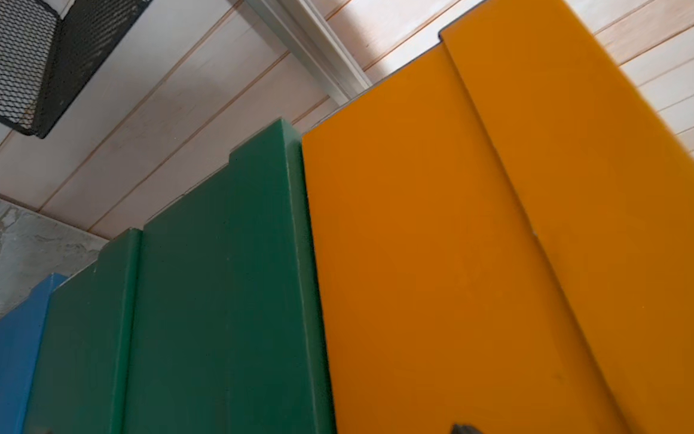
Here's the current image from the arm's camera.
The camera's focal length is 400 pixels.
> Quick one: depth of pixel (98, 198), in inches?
Around 17.6 in.
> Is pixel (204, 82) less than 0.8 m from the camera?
Yes.
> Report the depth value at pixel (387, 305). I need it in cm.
Its depth is about 14.7 cm.
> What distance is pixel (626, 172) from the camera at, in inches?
Around 5.0 in.
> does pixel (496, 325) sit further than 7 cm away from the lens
Yes.
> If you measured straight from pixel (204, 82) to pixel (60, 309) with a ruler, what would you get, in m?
They're about 0.234 m apart.
